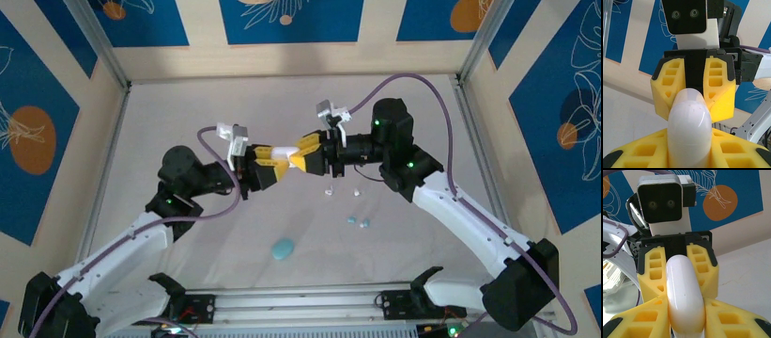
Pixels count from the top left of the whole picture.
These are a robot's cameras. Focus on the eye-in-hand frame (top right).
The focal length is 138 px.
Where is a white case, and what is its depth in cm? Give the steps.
Position in the image: (688, 115)
Endpoints: (667, 128), (711, 128)
Size in the image = 711 - 667 = 44 px
True size ≈ 2.0 cm
Distance = focal length × true size / size in the image = 138 × 2.0 / 44 = 6.3 cm
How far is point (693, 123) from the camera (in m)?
0.06
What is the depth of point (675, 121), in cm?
6.1
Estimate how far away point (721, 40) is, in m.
0.23
